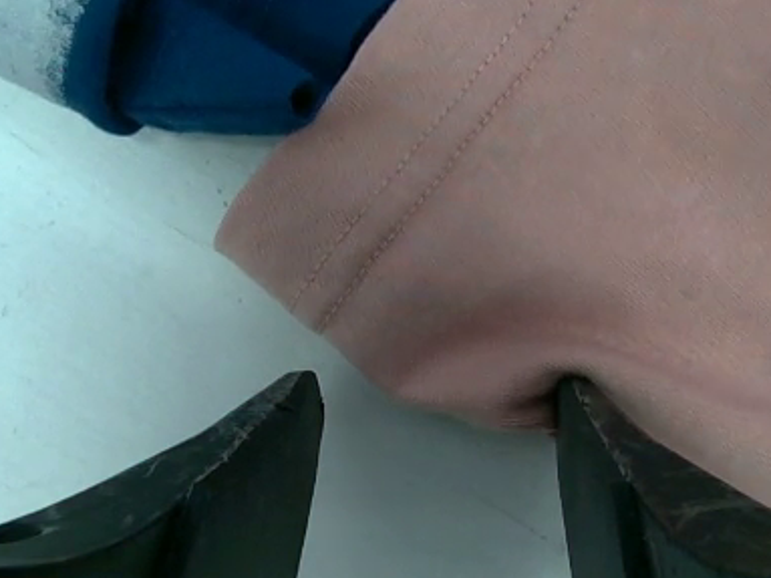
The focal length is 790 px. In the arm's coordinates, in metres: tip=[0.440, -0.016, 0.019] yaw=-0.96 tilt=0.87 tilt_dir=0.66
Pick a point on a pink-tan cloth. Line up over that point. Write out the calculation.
Pink-tan cloth: at (729, 127)
Going straight down, the gripper lands at: (435, 392)
Offset right in the picture ~ 0.056 m
Offset up in the picture ~ 0.050 m
Picture right, in the arm's axes = (cos(yaw), sin(yaw)) = (cos(-0.96), sin(-0.96)) = (0.574, -0.819)
Picture up, in the arm's axes = (-sin(yaw), cos(yaw)) = (0.819, 0.574)
Move = offset right * picture right + offset up * picture up = 0.056 * (0.574, -0.819) + 0.050 * (0.819, 0.574) = (0.073, -0.017) m
Target = tip + move = (0.440, -0.016) + (0.073, -0.017) = (0.513, -0.033) m
Length of the move = sqrt(0.073**2 + (-0.017)**2) = 0.075 m
Already lined up (within 0.02 m)? 0.075 >= 0.02, so no
